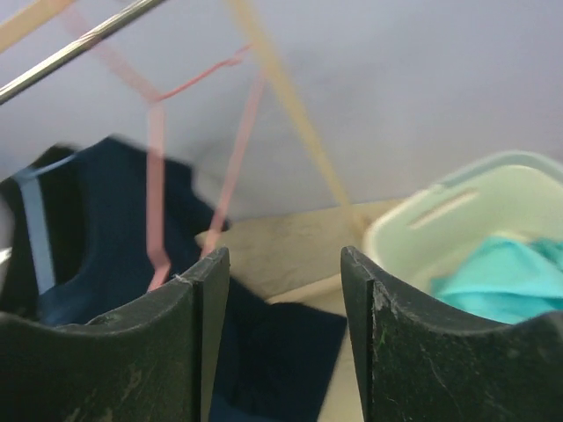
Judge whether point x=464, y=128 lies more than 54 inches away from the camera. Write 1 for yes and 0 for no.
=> 0
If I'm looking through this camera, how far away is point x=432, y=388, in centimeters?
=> 6.2
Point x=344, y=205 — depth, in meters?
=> 0.475
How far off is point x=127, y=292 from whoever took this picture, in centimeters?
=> 37.3
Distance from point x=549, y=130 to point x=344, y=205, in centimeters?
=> 36.4
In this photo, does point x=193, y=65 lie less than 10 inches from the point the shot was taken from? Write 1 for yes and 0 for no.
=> 0
